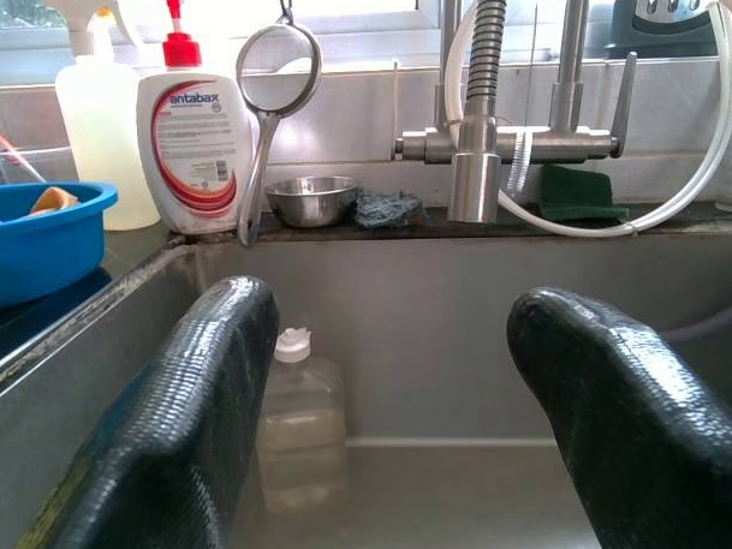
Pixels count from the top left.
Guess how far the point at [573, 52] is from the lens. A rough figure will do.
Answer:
Roughly 14 inches.
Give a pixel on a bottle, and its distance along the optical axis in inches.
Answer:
[302, 418], 16 inches
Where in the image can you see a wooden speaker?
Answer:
I can't spot any wooden speaker.
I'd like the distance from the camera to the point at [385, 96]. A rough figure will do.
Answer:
The camera is 17 inches from the point at [385, 96].
